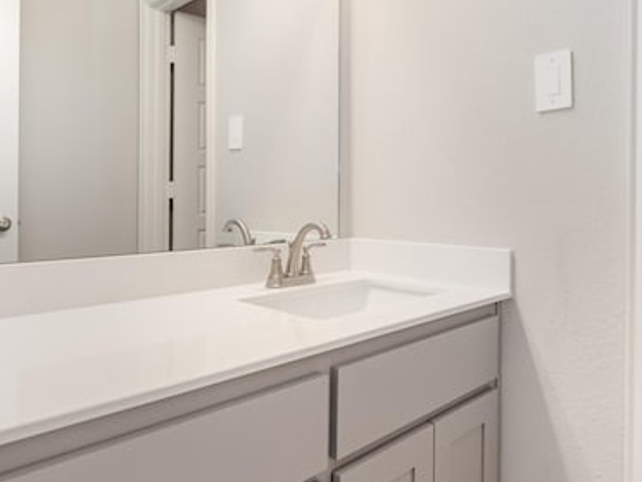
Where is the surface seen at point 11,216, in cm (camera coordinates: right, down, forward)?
(-59, -5, 108)

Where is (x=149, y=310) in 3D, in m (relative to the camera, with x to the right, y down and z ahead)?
(-0.35, 0.14, 1.15)

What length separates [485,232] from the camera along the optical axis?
1323 millimetres

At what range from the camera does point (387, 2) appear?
4.96ft

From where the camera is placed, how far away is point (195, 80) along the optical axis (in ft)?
4.50

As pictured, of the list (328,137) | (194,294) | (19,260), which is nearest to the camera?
(19,260)

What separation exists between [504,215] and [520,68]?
1.16 feet

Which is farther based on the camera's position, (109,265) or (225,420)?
(109,265)

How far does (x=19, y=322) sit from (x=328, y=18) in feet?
3.74

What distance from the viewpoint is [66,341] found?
91 centimetres

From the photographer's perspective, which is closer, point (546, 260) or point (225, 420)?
point (225, 420)

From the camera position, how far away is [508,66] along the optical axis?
125cm

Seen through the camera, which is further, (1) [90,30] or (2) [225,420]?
(1) [90,30]

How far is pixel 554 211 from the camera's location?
1197mm

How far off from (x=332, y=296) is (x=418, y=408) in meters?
0.44

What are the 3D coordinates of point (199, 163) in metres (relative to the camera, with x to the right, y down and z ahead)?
(-0.30, -0.20, 1.38)

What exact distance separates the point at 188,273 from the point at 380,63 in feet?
2.63

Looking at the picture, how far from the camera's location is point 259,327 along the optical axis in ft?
3.28

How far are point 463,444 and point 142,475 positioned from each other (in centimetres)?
74

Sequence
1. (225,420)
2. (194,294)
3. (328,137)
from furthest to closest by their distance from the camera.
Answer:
(328,137) → (194,294) → (225,420)

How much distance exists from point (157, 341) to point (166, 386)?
23 centimetres

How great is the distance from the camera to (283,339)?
90 cm

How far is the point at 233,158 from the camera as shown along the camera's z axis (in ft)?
4.79
